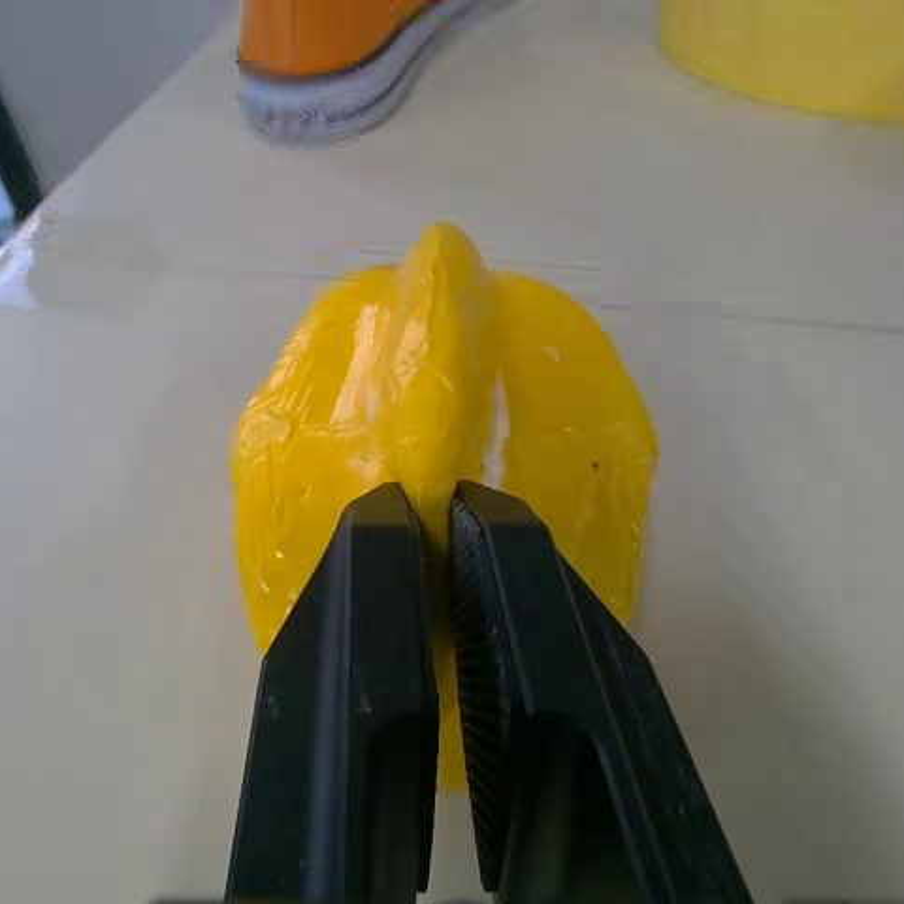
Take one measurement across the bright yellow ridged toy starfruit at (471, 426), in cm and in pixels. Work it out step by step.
Physical size ≈ 7.2 cm
Endpoints: (234, 447), (647, 412)
Size in pixels = √((647 - 234)² + (447 - 412)²) = 414 px
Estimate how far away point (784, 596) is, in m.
0.151
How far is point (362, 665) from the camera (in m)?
0.063
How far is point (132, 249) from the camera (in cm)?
28.0
